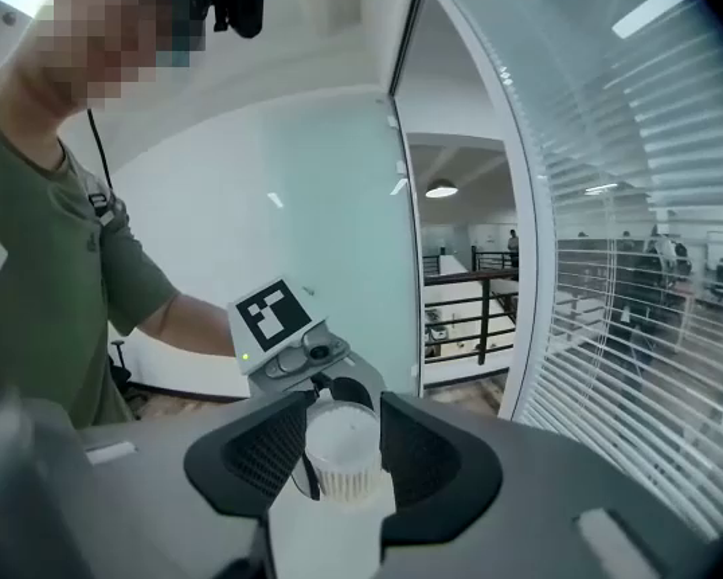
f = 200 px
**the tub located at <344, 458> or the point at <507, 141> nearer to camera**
The tub located at <344, 458>

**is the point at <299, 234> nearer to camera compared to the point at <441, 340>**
Yes

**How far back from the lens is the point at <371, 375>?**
About 18.6 cm

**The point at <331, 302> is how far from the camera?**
About 132.0 cm

